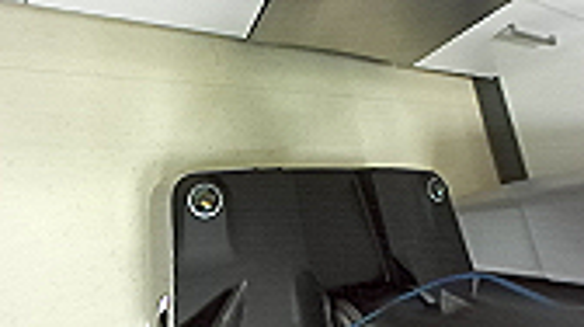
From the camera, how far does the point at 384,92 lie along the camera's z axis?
117.4 centimetres

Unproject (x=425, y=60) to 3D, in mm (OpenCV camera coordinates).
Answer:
(481, -369, 1133)

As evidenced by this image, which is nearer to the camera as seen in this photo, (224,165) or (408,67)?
(224,165)

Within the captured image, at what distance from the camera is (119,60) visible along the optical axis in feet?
2.582

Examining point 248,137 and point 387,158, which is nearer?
point 248,137

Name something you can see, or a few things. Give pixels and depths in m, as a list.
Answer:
- white drawer (523, 36): 1.005 m

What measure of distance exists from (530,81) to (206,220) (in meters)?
1.308

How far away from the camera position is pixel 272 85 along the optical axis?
96.4 cm

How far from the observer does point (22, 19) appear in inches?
28.27

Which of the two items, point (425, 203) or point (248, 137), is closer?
point (425, 203)

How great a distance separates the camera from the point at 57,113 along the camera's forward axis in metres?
0.712

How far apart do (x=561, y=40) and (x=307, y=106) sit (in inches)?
36.15

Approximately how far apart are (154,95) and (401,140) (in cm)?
83.6

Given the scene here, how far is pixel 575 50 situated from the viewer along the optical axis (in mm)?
1073

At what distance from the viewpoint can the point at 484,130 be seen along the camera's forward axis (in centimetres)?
138.4

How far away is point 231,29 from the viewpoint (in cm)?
81.6

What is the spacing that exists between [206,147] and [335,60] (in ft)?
1.852

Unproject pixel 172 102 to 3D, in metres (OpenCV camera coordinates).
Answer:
(-0.311, -0.158, 0.818)
